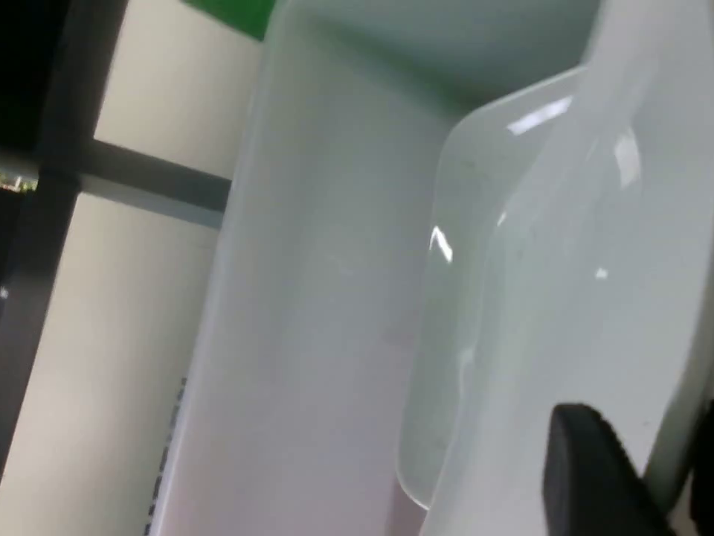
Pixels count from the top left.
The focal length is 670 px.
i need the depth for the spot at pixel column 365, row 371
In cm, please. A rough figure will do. 43 centimeters
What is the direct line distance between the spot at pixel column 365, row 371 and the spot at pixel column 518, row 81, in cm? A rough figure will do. 20 centimeters
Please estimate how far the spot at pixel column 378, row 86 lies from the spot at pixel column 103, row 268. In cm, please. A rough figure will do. 122 centimeters
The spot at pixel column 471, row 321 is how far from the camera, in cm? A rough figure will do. 38 centimeters
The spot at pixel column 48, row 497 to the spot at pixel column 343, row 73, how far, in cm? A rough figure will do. 137 centimeters
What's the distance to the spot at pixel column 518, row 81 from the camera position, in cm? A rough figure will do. 42 centimeters
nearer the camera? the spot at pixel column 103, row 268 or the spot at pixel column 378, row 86 the spot at pixel column 378, row 86
